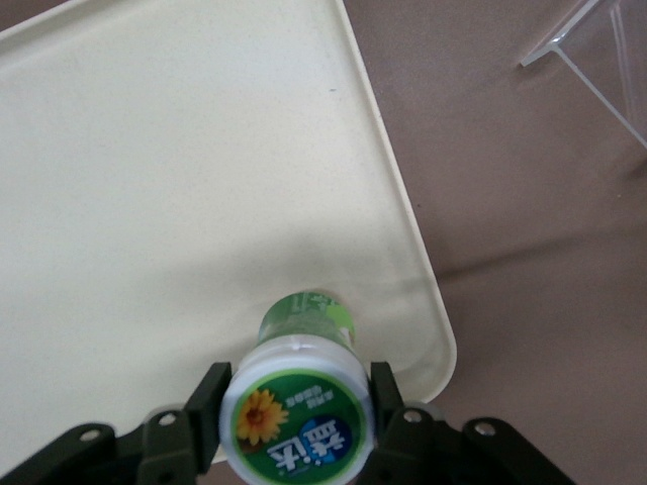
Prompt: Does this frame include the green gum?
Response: Yes

